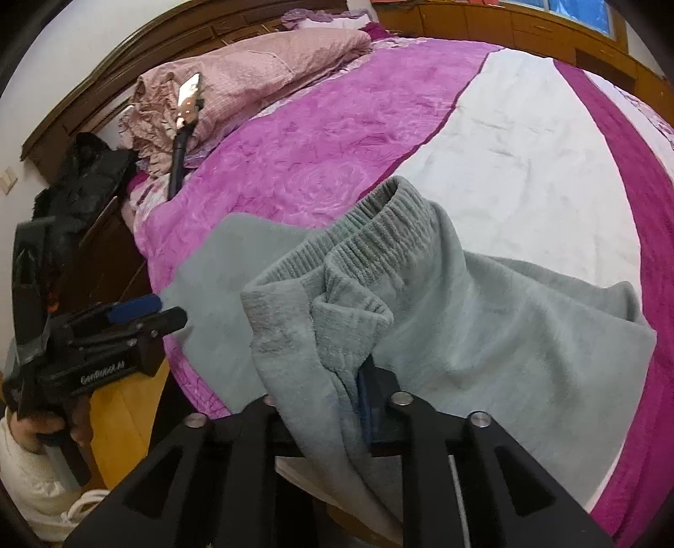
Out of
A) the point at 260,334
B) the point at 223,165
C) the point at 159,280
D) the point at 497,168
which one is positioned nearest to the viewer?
the point at 260,334

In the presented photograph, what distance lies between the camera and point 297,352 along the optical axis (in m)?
0.085

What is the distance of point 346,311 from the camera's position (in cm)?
9.5

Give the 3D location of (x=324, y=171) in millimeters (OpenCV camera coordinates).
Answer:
(-14, -126, 276)

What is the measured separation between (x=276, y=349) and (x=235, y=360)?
0.375 ft

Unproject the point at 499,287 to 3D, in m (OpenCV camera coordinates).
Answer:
(0.096, 0.003, 0.132)

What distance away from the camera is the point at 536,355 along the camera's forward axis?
111mm

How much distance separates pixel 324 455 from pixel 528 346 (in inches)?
4.82

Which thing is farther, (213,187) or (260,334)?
(213,187)

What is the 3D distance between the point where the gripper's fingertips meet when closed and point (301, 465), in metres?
0.084

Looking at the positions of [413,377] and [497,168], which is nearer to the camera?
[413,377]

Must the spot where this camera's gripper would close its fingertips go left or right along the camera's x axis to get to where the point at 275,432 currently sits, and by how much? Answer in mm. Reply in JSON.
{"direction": "left", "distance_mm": 20}

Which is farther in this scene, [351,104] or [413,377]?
[351,104]

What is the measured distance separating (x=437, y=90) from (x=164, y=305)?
0.558 metres

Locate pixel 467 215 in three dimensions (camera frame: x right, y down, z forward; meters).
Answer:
(0.108, -0.056, 0.191)

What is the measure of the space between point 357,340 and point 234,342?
0.421 ft

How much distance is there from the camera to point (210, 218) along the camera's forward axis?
291 millimetres

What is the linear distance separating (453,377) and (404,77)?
0.628 m

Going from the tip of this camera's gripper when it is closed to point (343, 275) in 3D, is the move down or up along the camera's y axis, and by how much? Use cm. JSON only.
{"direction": "up", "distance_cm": 3.9}

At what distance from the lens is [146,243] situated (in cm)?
34.6

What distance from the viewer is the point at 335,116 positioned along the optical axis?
0.387 m

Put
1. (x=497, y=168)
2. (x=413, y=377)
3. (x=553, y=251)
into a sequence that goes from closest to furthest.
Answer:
(x=413, y=377)
(x=553, y=251)
(x=497, y=168)

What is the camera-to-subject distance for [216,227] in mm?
250

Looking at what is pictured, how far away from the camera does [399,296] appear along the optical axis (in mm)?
118

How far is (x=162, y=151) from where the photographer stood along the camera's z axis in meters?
0.474

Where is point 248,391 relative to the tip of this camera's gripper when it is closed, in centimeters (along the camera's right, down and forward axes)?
(-6.2, 3.9, 3.3)

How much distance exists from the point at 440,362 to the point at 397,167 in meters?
0.206
